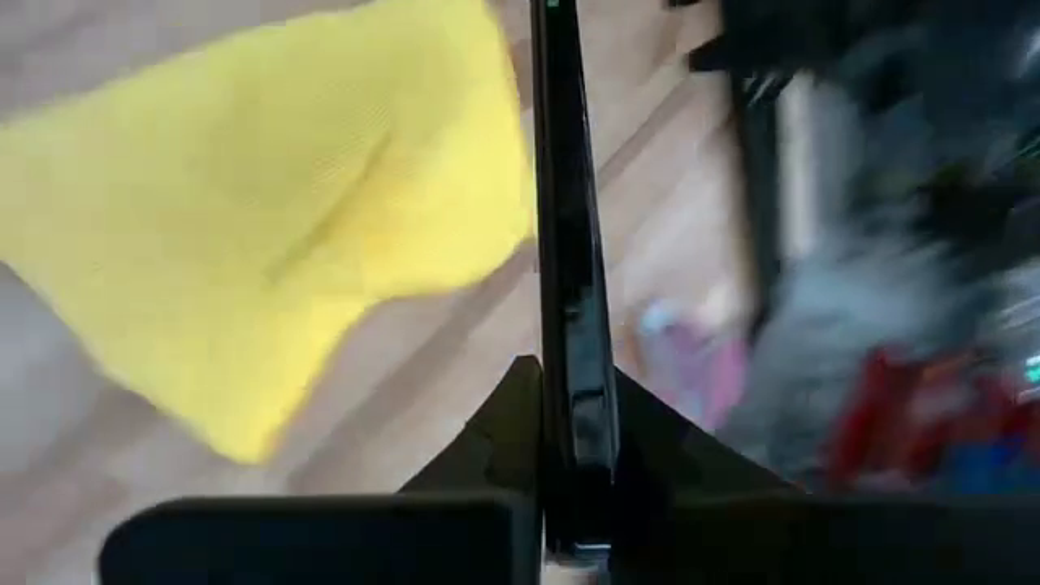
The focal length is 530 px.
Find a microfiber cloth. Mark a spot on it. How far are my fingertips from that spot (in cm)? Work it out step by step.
Where the fingertips would meet: at (568, 383), depth ≈ 10.9 cm
Microfiber cloth: at (280, 184), depth ≈ 20.6 cm
Forward = object depth − fingertip depth = 20.6 − 10.9 = 9.7 cm
Right of the fingertips ≈ -10.4 cm
Down from the fingertips ≈ -6.2 cm
Distance = √(forward² + right² + down²) = √(9.7² + (-10.4)² + (-6.2)²) = 15.5 cm
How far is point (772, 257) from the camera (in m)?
0.61
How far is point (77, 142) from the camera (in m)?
0.17
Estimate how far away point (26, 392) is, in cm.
17.2
